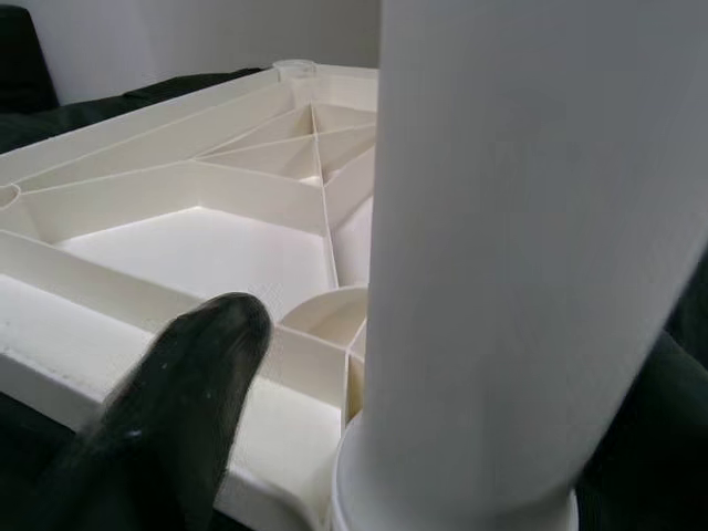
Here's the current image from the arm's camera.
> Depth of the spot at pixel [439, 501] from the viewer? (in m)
0.066
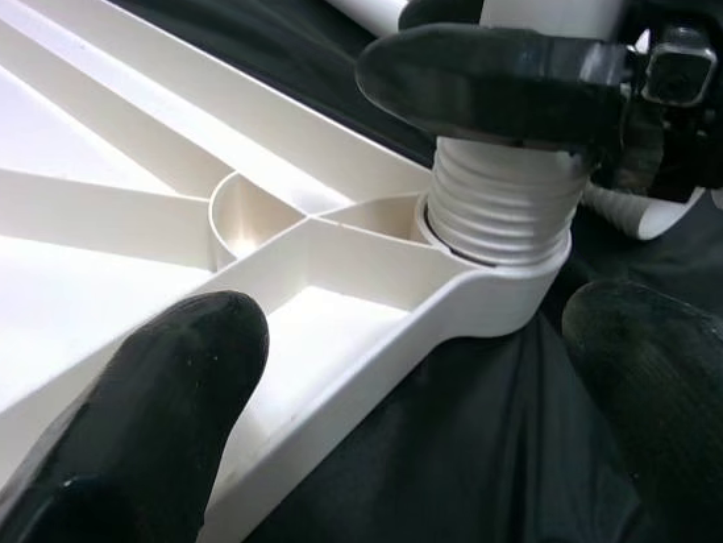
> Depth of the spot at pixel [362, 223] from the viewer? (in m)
0.194
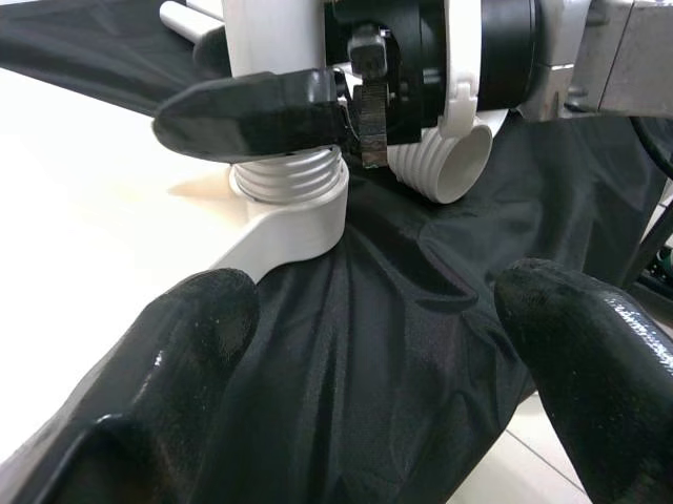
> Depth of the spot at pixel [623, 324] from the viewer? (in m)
0.066
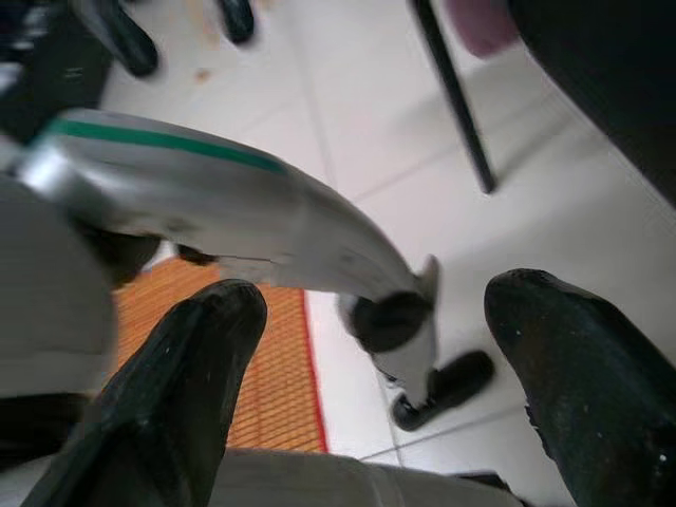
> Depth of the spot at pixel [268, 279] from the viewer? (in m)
0.328
